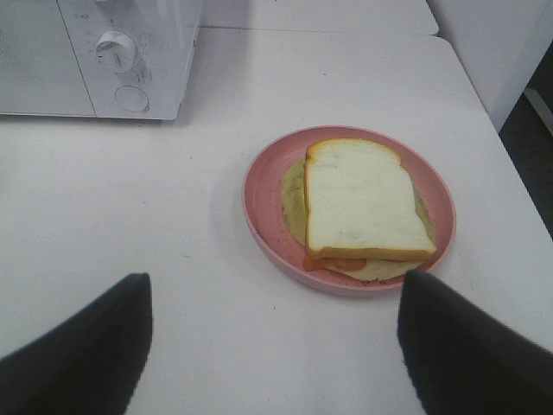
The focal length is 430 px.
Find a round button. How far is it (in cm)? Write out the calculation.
Pixel: (131, 98)
Edges: (115, 98), (148, 98)
Span in pixels = 148 - 115 = 33 px
Actual span ~ 3.6 cm
Distance = focal length * actual span / span in pixels = 430 * 3.6 / 33 = 46.9 cm
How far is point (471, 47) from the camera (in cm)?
62.4
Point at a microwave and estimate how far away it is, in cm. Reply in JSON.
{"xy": [79, 58], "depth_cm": 44.8}
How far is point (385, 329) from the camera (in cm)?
37.0
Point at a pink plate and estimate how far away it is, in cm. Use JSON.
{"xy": [262, 201], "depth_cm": 45.0}
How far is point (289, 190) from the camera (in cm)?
44.1
